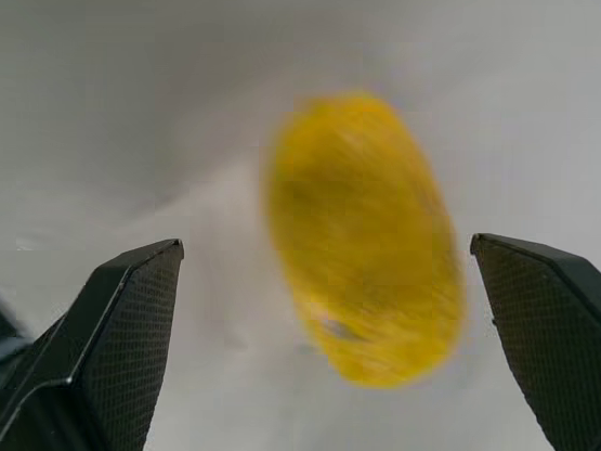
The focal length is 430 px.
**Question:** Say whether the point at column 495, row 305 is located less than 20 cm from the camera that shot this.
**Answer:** Yes.

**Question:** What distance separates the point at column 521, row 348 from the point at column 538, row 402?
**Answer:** 1.0 cm.

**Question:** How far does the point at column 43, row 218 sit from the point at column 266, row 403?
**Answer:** 7.8 cm.

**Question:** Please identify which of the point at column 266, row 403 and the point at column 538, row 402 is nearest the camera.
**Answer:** The point at column 538, row 402.

